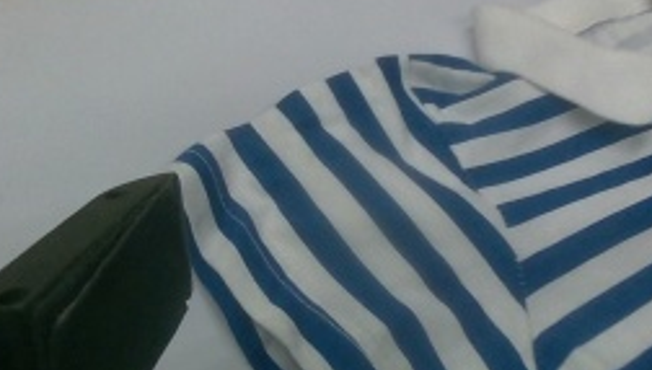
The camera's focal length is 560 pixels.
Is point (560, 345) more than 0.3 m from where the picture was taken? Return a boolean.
false

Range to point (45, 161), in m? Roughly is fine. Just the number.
0.17

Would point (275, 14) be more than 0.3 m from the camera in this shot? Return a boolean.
false

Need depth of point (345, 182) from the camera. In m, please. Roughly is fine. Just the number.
0.17

